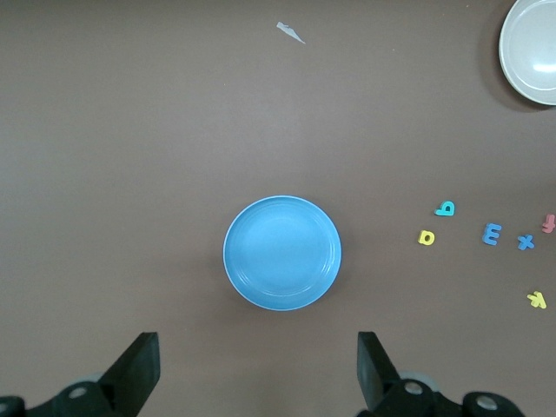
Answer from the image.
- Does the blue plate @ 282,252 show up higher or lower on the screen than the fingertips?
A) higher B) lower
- A
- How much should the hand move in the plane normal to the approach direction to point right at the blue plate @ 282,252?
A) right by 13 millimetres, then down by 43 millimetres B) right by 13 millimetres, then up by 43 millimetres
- A
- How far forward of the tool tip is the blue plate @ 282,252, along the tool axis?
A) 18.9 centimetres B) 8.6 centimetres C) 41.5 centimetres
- C
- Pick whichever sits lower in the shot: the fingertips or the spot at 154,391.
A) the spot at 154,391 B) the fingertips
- A
